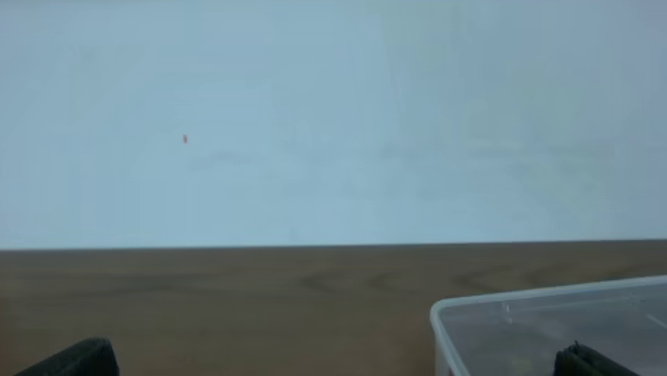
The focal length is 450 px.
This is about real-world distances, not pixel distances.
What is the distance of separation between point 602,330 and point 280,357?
0.309 meters

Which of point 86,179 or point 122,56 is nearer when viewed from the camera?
point 122,56

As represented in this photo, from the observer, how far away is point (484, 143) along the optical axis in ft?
1.990

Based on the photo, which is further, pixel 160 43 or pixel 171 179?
pixel 171 179

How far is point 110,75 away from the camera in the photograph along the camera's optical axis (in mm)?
588

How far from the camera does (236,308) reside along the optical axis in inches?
20.71

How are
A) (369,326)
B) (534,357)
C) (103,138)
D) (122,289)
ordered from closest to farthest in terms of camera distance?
(534,357) → (369,326) → (122,289) → (103,138)

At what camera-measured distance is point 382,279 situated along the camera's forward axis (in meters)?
0.577

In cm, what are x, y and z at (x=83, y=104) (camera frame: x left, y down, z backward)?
(33.2, -11.0, -60.2)

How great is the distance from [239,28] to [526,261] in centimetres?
48.6

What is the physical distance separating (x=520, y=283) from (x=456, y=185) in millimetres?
155

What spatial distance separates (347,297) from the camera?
1.780ft

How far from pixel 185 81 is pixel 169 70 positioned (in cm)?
2.3

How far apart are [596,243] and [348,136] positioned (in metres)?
0.402

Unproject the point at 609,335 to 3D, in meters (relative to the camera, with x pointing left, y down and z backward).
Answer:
(-0.261, 0.139, -0.415)

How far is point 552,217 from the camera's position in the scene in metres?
0.643

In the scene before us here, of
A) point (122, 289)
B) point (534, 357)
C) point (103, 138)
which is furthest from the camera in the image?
point (103, 138)

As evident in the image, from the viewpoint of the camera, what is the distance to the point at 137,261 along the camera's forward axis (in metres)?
0.634

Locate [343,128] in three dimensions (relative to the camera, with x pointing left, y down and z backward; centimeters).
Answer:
(-1.3, -7.9, -60.4)

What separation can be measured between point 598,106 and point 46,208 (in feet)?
2.566

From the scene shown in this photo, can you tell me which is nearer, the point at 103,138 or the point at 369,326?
the point at 369,326

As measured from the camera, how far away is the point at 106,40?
1.882 ft

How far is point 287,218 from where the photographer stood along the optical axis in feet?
2.141
